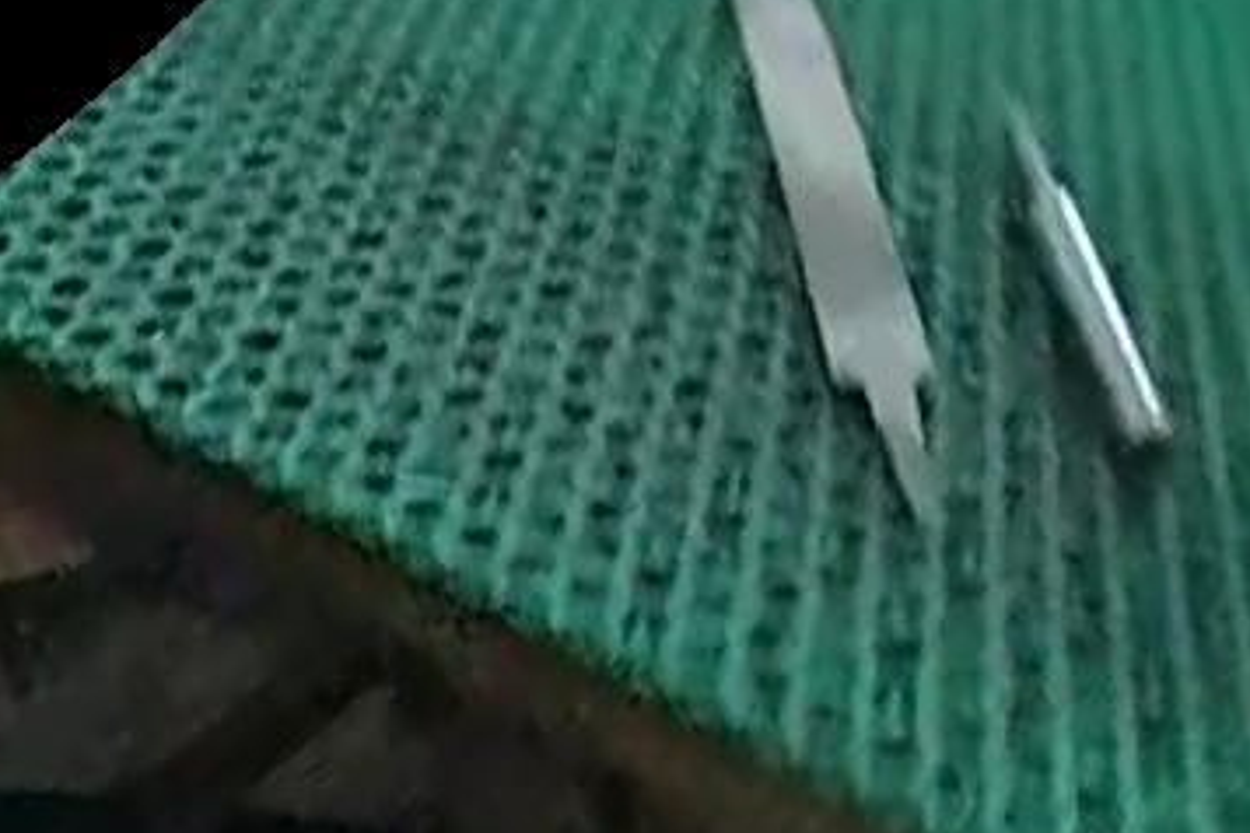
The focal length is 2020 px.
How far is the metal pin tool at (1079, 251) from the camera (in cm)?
39.8
